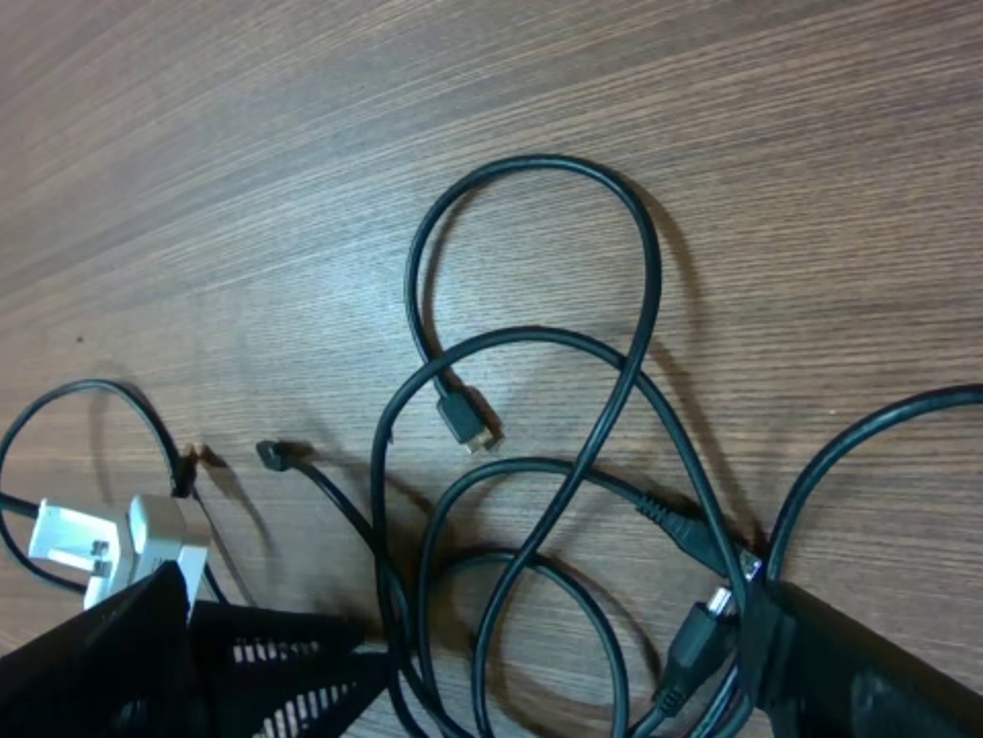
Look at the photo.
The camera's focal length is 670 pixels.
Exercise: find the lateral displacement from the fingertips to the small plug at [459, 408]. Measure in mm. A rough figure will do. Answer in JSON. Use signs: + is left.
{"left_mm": 7}

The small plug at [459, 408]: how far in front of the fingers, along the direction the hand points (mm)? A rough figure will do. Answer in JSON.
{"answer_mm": 177}

